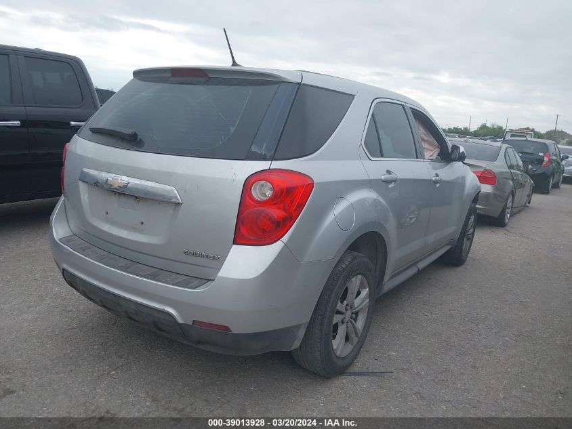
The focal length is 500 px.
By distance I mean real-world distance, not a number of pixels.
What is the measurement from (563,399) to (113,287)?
8.60 feet

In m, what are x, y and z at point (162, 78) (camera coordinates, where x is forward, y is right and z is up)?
(2.98, -0.74, 0.81)

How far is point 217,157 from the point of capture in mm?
2424

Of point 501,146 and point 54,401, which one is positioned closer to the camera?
point 54,401

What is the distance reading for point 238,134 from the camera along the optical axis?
2.47 metres

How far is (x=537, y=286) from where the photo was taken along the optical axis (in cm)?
513

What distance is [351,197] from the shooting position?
2.79 meters

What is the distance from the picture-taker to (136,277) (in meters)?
2.48

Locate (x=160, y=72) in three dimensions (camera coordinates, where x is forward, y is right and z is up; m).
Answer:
(3.00, -0.75, 0.85)

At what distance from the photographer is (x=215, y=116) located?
8.49 feet

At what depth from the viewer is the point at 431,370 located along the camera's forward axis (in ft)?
10.3

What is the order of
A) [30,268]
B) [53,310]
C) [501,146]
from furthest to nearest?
[501,146] → [30,268] → [53,310]

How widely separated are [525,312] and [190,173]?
10.9ft

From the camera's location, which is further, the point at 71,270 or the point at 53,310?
the point at 53,310

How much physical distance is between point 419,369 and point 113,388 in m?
1.83

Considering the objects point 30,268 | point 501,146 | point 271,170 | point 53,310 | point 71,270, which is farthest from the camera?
point 501,146

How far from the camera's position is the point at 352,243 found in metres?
2.98

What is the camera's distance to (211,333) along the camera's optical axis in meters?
2.37

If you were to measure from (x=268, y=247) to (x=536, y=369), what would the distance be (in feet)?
7.00

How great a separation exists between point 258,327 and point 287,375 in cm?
73

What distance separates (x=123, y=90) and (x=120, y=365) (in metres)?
1.69

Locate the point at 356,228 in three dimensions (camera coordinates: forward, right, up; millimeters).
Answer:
(2783, 394, -75)

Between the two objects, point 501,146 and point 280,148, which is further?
point 501,146
